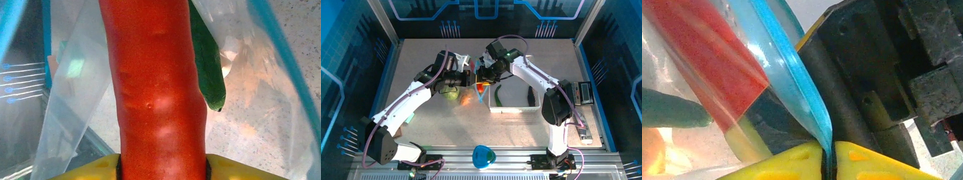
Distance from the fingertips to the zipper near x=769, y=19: 5 cm.
